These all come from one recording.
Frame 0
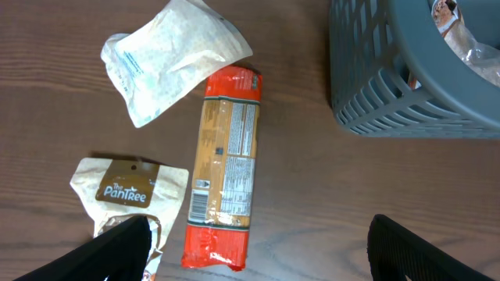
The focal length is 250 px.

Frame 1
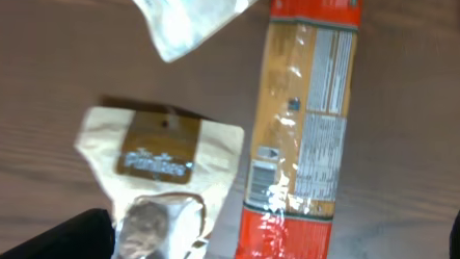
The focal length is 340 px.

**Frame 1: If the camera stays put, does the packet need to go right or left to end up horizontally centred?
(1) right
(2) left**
(2) left

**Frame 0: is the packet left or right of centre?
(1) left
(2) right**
(1) left

